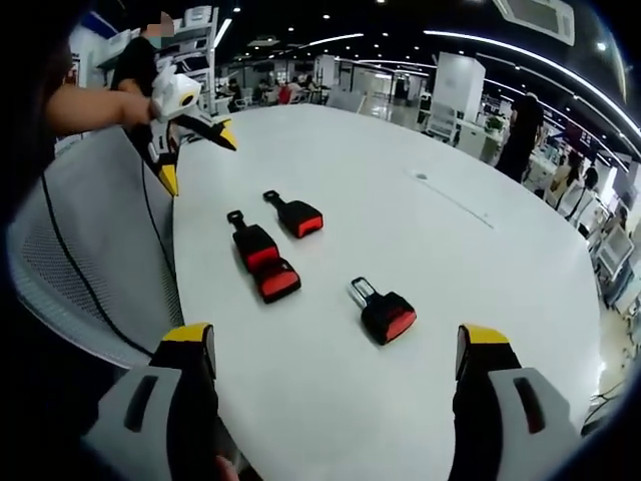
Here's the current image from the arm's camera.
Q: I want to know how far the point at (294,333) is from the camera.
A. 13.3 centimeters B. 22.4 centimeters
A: B. 22.4 centimeters
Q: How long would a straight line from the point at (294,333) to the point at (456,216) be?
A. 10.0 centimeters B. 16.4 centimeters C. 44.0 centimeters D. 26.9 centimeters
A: C. 44.0 centimeters
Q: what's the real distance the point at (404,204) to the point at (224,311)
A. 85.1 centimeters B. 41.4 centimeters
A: B. 41.4 centimeters
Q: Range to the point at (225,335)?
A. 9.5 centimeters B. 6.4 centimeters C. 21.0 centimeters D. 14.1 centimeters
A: C. 21.0 centimeters
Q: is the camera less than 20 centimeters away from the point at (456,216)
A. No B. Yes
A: A. No
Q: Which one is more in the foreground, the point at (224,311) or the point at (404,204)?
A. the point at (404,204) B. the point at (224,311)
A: B. the point at (224,311)
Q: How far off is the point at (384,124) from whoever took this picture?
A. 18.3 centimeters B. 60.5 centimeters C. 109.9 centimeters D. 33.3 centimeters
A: C. 109.9 centimeters
